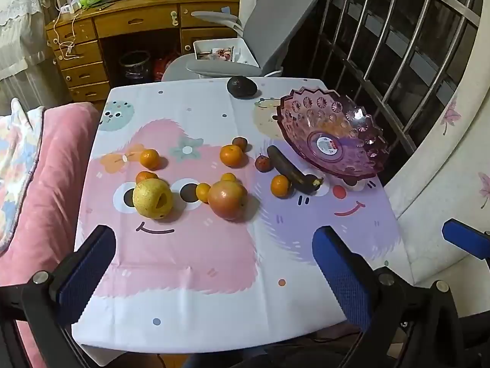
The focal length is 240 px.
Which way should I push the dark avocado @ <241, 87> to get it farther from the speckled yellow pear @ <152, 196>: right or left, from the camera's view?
right
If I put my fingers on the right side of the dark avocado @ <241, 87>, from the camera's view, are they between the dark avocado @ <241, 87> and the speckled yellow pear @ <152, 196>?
no
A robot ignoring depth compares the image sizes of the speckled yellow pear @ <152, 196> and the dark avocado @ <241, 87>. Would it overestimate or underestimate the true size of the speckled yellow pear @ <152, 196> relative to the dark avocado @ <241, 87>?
overestimate
